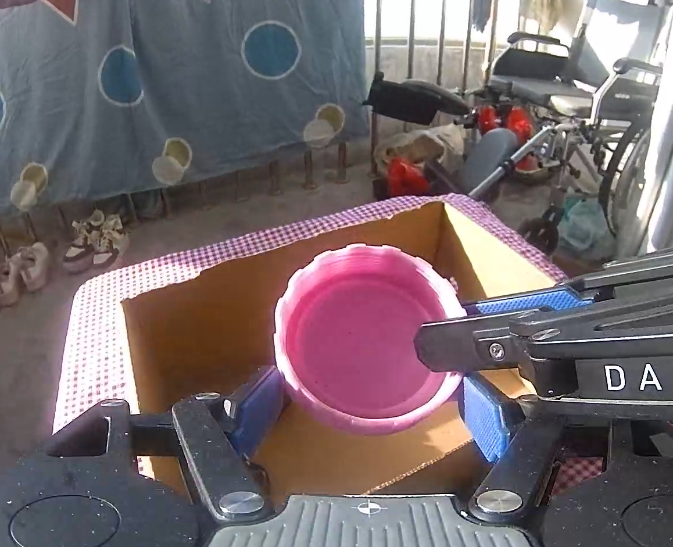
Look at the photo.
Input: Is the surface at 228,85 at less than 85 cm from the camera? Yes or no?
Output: No
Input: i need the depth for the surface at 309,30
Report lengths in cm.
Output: 131.9 cm
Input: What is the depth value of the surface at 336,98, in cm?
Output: 149.3 cm
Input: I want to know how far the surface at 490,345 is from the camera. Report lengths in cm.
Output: 10.5 cm
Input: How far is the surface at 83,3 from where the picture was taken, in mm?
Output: 988 mm
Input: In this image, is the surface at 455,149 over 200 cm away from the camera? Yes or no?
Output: No
